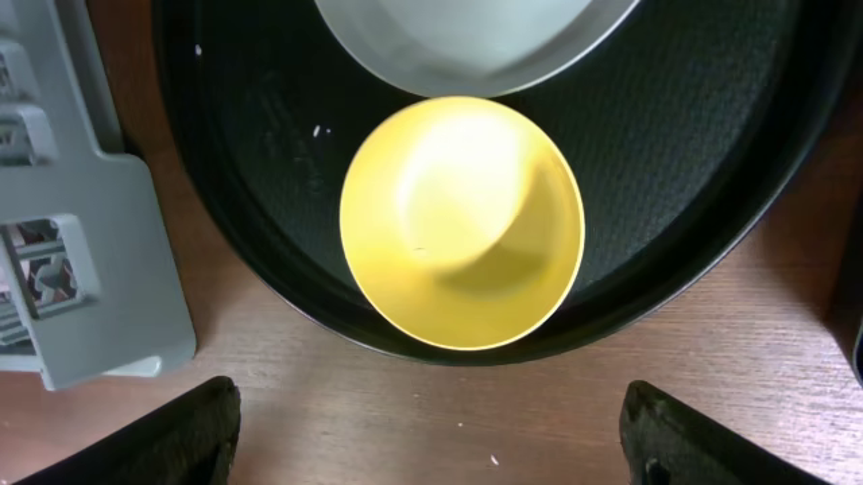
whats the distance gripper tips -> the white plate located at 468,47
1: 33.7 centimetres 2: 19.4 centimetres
2
